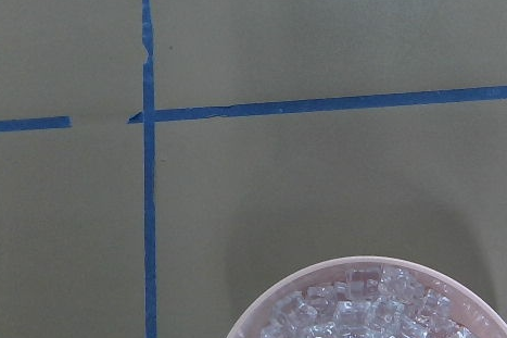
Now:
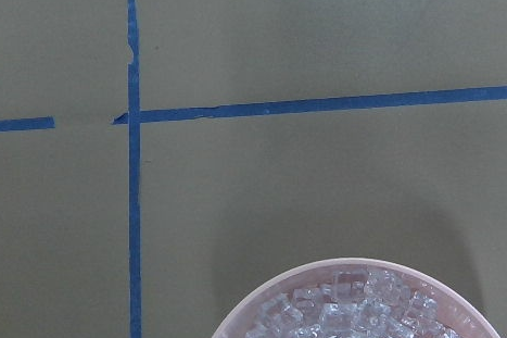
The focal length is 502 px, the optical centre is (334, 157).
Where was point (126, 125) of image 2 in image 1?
[141, 124]
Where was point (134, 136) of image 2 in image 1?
[149, 135]
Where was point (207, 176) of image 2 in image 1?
[222, 175]
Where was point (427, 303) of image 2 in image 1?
[440, 301]
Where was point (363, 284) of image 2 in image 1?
[377, 282]
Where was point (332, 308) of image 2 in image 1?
[346, 305]
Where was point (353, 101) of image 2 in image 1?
[366, 100]
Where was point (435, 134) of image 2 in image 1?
[448, 133]
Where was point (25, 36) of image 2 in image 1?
[41, 36]
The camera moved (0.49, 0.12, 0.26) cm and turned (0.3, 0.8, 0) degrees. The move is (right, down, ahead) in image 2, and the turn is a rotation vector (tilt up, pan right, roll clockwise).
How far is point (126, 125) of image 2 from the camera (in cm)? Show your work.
Match in image 1: (141, 124)
Lens distortion: small
Without the rotation = (141, 124) rotated by (-0.3, -0.8, 0) degrees = (133, 126)
Shift in x = 133 - 126 = 7 px, too small to triangulate
Estimated depth ≈ 42.3 cm
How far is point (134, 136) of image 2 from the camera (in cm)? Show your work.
Match in image 1: (149, 135)
Lens distortion: small
Without the rotation = (149, 135) rotated by (-0.3, -0.8, 0) degrees = (141, 138)
Shift in x = 141 - 134 = 7 px, too small to triangulate
Estimated depth ≈ 42.2 cm
